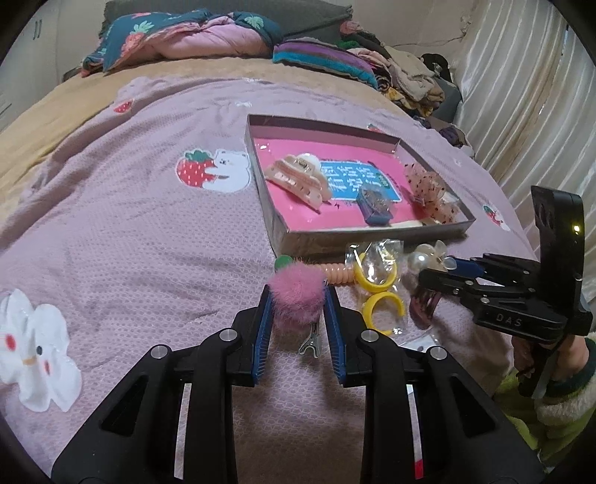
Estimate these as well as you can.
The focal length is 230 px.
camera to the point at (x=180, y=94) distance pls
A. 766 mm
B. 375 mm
B. 375 mm
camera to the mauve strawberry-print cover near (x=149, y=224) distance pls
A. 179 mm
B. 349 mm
A. 179 mm
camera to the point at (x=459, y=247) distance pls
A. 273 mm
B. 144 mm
A. 273 mm
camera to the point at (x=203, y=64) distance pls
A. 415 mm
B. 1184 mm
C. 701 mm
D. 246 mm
C. 701 mm
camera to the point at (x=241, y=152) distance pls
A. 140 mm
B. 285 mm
B. 285 mm
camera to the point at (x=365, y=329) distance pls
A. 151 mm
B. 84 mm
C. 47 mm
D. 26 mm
B. 84 mm
